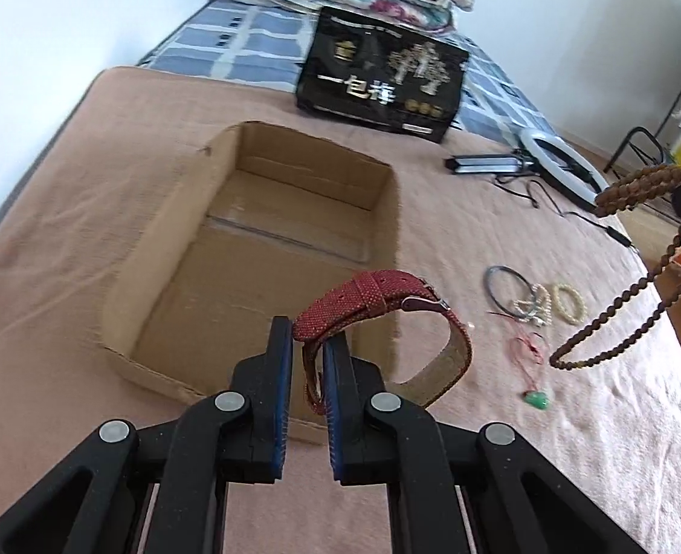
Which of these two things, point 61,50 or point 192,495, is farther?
point 61,50

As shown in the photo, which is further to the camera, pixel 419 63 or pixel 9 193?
pixel 419 63

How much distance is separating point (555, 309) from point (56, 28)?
0.667 metres

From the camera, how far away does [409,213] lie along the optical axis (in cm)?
41.6

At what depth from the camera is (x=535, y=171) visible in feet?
1.948

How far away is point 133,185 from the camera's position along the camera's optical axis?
0.320 m

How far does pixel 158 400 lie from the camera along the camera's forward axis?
0.223 m

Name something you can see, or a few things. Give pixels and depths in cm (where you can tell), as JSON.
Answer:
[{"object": "red woven watch strap", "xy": [382, 304], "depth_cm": 11.0}, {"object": "pink blanket", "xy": [62, 245], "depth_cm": 25.7}, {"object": "pale bead bracelets", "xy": [555, 304]}, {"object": "open brown cardboard box", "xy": [177, 215], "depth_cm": 26.7}, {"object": "thin blue bangle", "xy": [503, 279]}]

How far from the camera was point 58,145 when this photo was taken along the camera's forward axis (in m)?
0.315

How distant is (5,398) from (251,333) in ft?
0.654

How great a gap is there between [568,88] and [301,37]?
1.624m

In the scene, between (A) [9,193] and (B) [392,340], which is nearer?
(B) [392,340]

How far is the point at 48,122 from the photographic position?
12.11 inches

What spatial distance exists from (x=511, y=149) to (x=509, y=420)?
520mm

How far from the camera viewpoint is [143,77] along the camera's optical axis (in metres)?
0.419

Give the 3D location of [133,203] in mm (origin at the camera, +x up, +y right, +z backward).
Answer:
(66, -194, -309)

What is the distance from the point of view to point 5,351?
0.190 metres

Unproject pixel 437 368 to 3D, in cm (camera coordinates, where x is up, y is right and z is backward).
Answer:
(-3.6, 3.7, -13.8)
